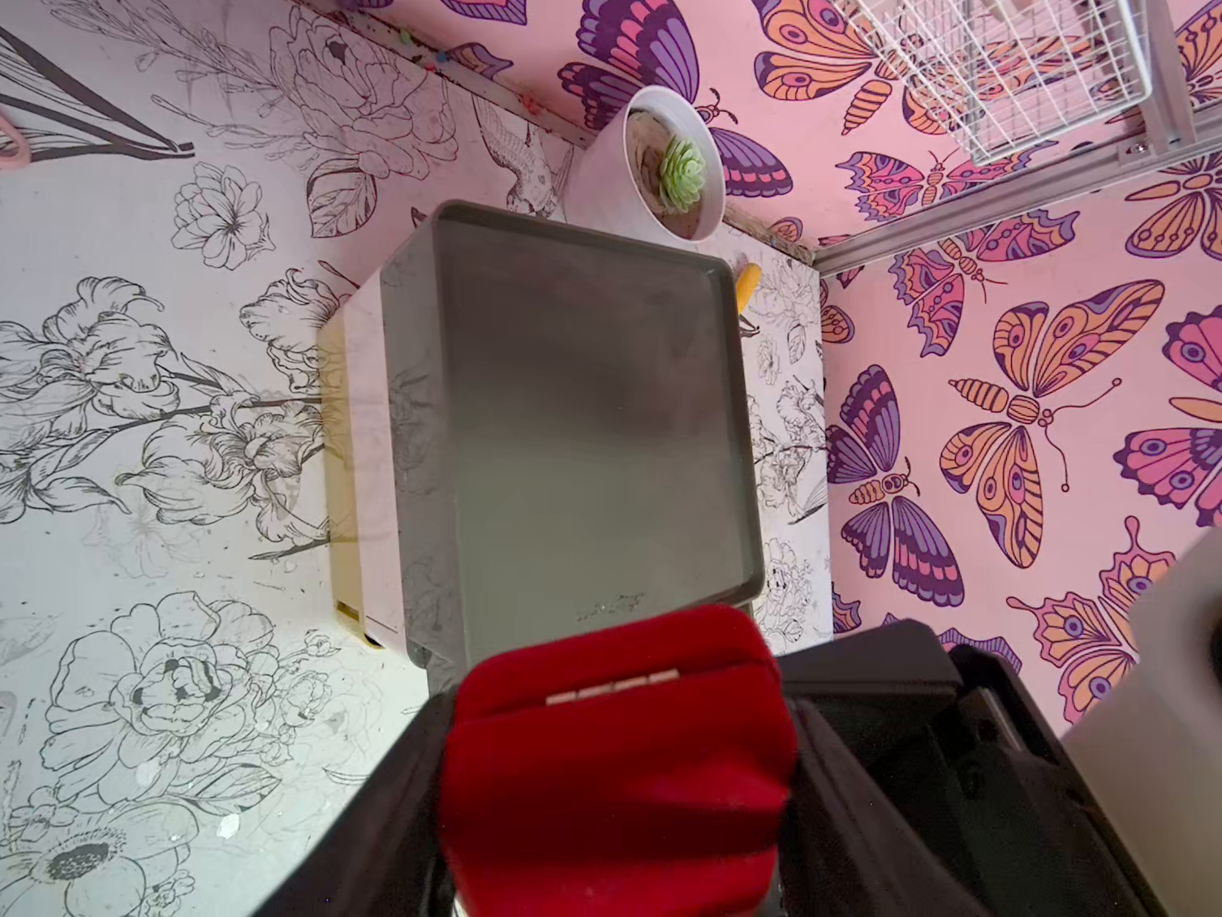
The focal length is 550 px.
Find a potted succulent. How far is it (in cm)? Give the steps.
Pixel: (645, 184)
Edges: (589, 148), (723, 180)
Apparent span = sqrt((723 - 589)^2 + (180 - 148)^2) = 138 px
Physical span: about 13.1 cm
Distance = focal length * physical span / apparent span = 550 * 13.1 / 138 = 52.2 cm
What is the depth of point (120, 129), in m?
0.327
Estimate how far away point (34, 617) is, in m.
0.286
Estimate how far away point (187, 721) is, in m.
0.322
